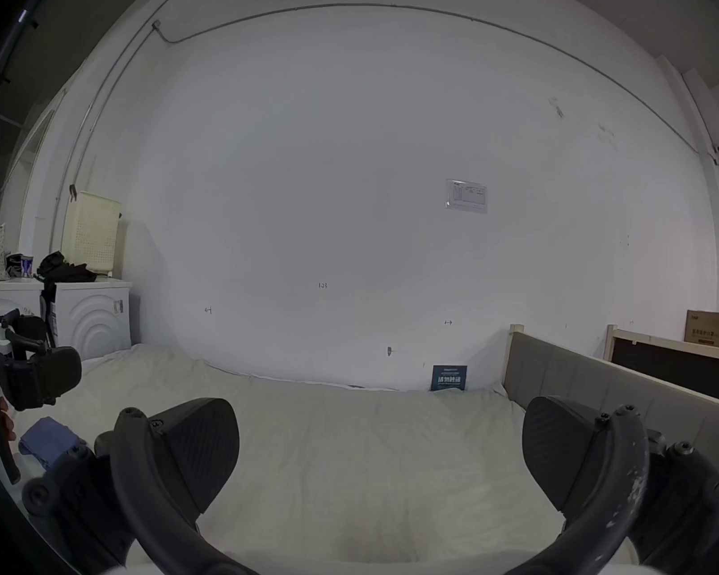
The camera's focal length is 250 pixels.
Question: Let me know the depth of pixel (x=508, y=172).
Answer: 1131 mm

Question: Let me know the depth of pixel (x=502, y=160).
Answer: 1131 mm

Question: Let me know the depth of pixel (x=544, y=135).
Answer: 1101 mm

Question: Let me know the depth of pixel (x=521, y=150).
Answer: 1119 mm

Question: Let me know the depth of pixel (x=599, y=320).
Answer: 1096 mm

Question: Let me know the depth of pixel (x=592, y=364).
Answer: 511 mm

